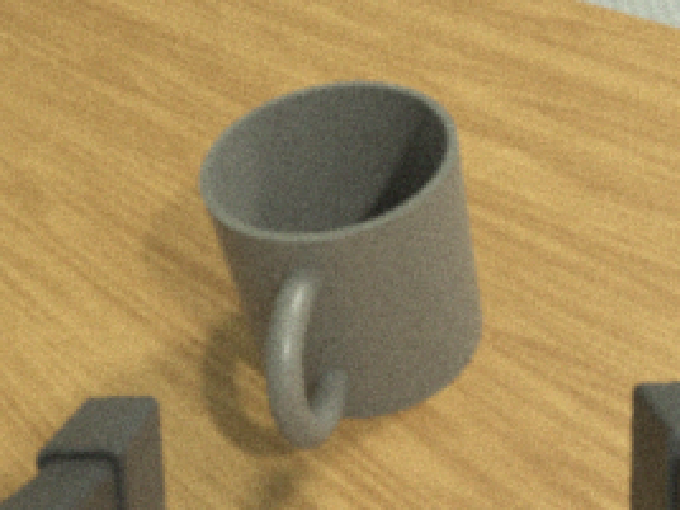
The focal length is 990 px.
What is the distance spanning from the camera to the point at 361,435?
315 mm

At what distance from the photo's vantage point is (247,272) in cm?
29.2

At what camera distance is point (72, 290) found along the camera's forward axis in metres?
0.395

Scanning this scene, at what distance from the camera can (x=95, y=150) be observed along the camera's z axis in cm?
46.6

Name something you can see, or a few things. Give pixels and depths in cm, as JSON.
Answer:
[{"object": "mug", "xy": [364, 277], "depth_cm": 27.9}]

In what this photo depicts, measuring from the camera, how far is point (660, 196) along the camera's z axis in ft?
1.214

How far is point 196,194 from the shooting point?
1.400 feet

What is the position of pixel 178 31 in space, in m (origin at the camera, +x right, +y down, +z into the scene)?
(-0.086, -0.119, 0.538)

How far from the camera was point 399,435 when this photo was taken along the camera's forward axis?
31.2 centimetres

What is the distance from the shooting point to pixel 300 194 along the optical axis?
0.349 meters

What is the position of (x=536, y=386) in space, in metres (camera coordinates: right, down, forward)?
(0.063, 0.042, 0.315)
